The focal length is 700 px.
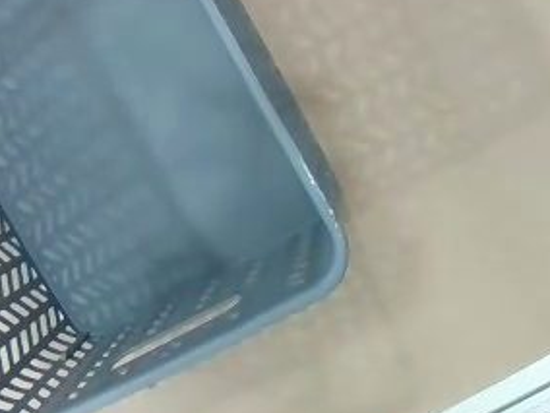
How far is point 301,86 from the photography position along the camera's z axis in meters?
0.403

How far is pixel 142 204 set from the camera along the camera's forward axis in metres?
0.428

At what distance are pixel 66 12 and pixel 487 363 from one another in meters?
0.341

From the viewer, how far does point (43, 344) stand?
41.7cm

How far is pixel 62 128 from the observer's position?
1.400 feet

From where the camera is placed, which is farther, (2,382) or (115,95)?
(115,95)

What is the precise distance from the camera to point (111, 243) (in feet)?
1.433

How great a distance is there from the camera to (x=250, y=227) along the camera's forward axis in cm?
42.0

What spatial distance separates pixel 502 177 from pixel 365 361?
14.2cm

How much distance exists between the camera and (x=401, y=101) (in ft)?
1.294

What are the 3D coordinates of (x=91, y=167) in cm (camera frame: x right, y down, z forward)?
(-11.5, -2.4, 42.9)

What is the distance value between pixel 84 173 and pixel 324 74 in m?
0.161

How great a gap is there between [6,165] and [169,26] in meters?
0.142

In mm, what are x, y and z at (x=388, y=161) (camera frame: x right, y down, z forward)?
(66, -26, 403)

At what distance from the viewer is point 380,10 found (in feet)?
1.267

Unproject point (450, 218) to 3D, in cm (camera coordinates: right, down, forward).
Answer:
(10.3, 0.7, 40.3)

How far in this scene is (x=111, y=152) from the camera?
1.394 feet

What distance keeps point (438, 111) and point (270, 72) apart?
0.106 meters

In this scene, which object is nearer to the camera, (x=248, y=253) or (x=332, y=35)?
(x=332, y=35)

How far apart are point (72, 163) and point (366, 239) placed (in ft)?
0.621
